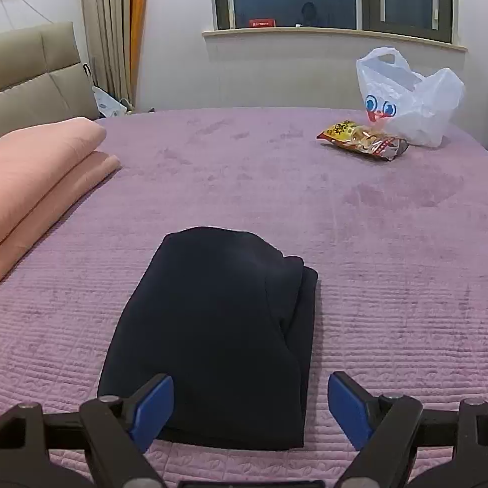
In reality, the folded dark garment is 24.6 cm wide.
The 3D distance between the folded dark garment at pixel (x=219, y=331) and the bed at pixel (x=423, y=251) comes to 43.6 cm.
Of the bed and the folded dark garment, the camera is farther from the bed.
